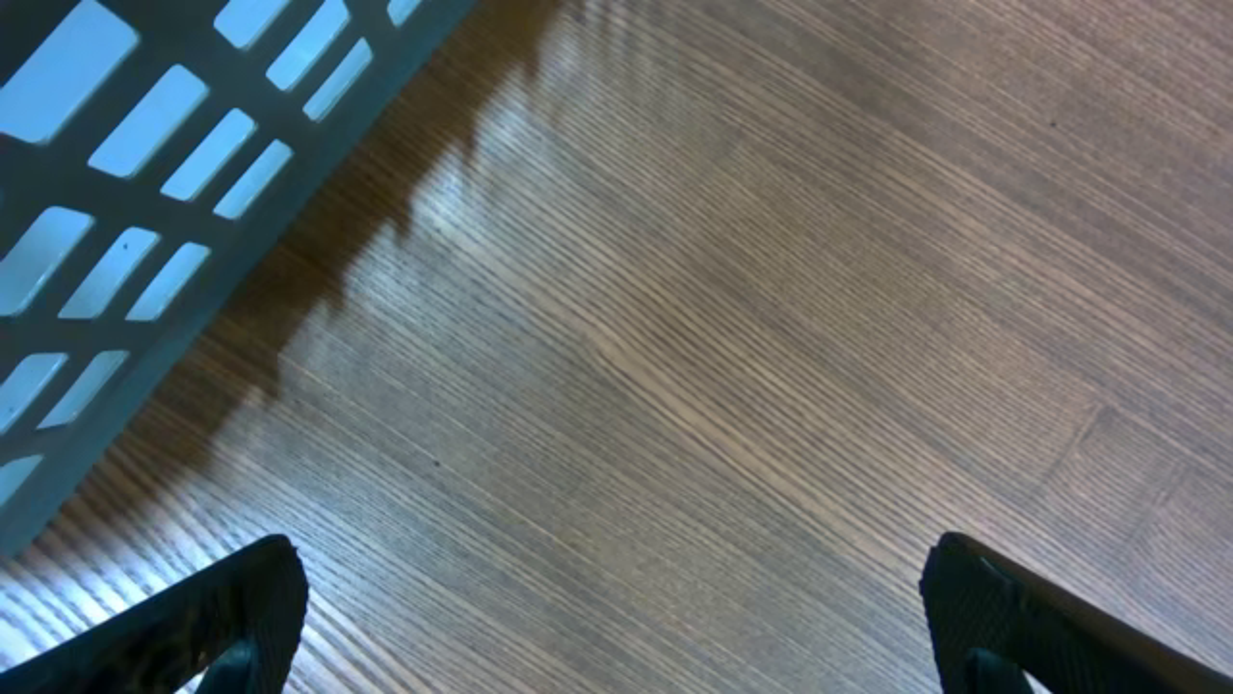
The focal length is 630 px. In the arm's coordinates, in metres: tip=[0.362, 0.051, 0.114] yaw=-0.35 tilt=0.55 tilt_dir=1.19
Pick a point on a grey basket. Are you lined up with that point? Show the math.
Grey basket: at (189, 106)
Spot straight below the gripper: (611, 476)
Gap right in the picture: about -0.098 m
Gap up in the picture: about 0.092 m
Picture right, in the arm's axes = (cos(yaw), sin(yaw)) = (cos(-0.35), sin(-0.35)) = (0.939, -0.343)
Picture up, in the arm's axes = (-sin(yaw), cos(yaw)) = (0.343, 0.939)
Move = gap right * picture right + gap up * picture up = -0.098 * (0.939, -0.343) + 0.092 * (0.343, 0.939) = (-0.060, 0.120) m
Goal = tip + move = (0.362, 0.051) + (-0.060, 0.120) = (0.302, 0.171) m
Distance to move = sqrt((-0.060)^2 + 0.120^2) = 0.134 m
Lined up (within 0.02 m)? 0.134 >= 0.02, so no
